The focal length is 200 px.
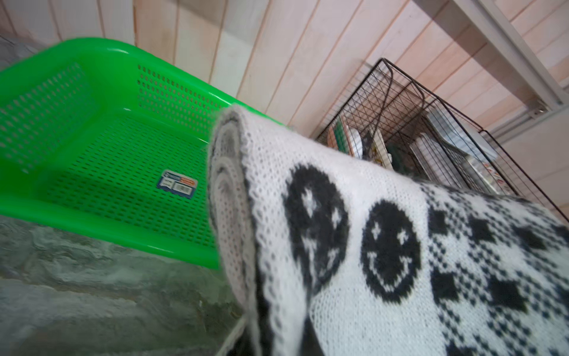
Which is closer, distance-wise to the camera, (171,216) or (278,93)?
(171,216)

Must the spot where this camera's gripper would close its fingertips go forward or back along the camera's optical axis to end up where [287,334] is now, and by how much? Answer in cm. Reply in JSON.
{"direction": "back", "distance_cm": 4.3}

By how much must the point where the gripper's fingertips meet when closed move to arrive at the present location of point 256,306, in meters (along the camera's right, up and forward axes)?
(-0.007, 0.018, -0.041)

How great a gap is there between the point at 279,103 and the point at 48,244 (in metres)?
0.440

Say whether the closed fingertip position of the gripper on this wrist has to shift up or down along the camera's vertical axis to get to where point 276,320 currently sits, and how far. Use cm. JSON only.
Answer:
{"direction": "up", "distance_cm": 1.7}

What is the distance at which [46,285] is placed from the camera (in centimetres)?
20.7

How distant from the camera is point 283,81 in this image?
1.455 ft

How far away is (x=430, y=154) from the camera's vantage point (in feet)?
1.389

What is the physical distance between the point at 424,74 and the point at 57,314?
27.87 inches

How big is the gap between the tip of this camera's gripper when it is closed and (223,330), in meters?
0.219

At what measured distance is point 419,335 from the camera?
0.406 ft

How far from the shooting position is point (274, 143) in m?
0.083

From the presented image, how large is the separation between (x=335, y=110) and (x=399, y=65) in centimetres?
15.8

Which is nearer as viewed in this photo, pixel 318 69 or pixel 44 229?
pixel 44 229

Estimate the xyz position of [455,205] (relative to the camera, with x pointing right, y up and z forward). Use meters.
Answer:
(0.130, -0.017, 0.147)

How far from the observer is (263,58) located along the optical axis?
1.327ft

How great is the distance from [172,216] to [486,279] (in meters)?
0.347

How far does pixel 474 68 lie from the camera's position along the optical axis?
449 mm

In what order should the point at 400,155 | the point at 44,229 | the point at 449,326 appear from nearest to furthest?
the point at 449,326 → the point at 44,229 → the point at 400,155

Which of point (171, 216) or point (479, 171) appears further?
point (479, 171)

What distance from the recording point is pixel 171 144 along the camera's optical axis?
1.183 feet

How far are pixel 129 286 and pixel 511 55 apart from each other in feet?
2.414

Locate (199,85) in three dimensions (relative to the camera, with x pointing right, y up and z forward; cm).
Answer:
(-13.2, 14.6, 32.5)

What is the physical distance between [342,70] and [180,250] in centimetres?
44.2

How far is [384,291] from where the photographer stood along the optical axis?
0.405ft

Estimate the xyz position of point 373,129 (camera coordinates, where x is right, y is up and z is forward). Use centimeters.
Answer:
(22.1, 11.5, 47.2)

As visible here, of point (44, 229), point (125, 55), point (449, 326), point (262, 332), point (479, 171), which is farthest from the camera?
point (479, 171)
